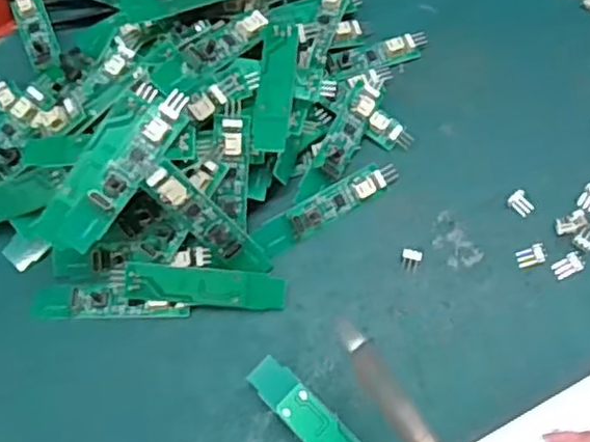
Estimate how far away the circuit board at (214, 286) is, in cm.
27.4
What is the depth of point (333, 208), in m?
0.29
